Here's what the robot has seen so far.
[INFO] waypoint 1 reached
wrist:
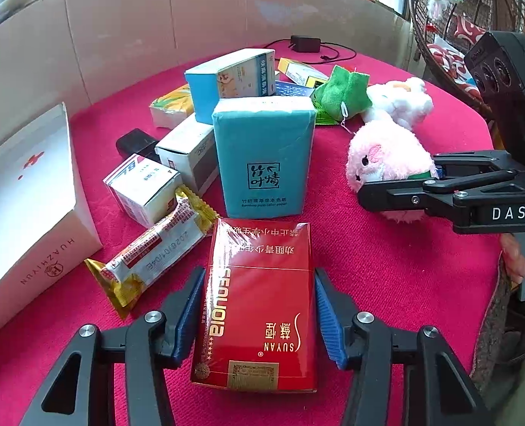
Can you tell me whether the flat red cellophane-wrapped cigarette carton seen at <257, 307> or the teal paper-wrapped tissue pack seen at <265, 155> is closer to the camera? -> The flat red cellophane-wrapped cigarette carton.
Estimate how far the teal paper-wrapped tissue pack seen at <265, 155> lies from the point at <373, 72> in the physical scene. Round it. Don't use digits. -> Nineteen inches.
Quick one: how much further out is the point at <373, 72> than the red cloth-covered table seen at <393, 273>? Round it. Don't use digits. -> Eleven inches.
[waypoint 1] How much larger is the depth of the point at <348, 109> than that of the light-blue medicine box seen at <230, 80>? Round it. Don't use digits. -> Three inches.
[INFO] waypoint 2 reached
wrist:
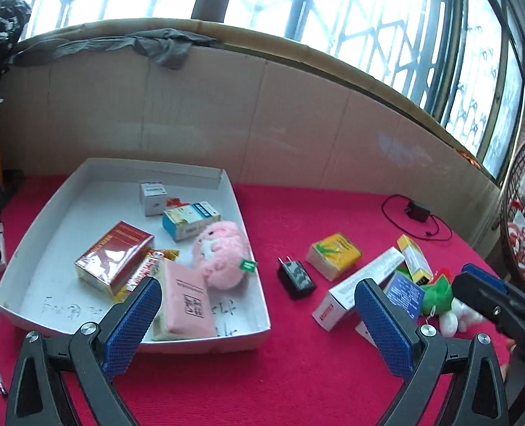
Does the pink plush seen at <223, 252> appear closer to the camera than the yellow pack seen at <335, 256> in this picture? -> Yes.
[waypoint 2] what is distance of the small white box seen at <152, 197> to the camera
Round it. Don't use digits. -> Eleven inches.
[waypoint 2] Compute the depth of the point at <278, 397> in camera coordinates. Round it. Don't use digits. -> Six inches.
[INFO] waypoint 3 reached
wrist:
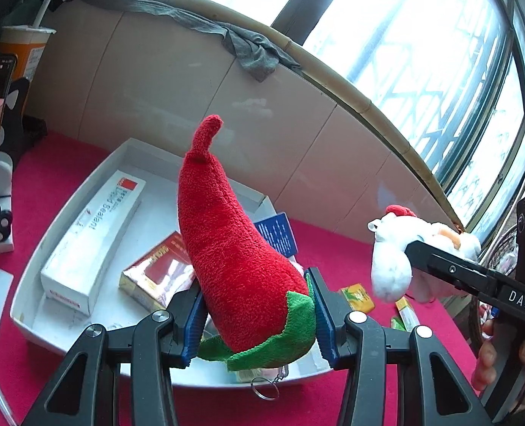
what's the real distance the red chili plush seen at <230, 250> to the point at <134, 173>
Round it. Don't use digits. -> Eleven inches.
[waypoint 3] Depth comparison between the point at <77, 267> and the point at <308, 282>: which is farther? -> The point at <77, 267>.
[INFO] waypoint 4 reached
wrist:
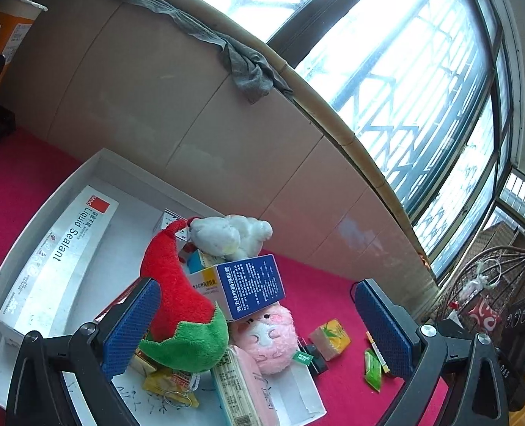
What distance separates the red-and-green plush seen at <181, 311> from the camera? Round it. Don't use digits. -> Five inches.
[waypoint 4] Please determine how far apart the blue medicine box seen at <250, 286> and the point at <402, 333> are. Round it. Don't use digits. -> Six inches.
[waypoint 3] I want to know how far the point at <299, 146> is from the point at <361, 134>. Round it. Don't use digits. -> Six inches.
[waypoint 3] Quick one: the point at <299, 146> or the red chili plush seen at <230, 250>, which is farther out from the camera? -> The point at <299, 146>.
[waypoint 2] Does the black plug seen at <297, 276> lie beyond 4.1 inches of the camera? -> Yes.
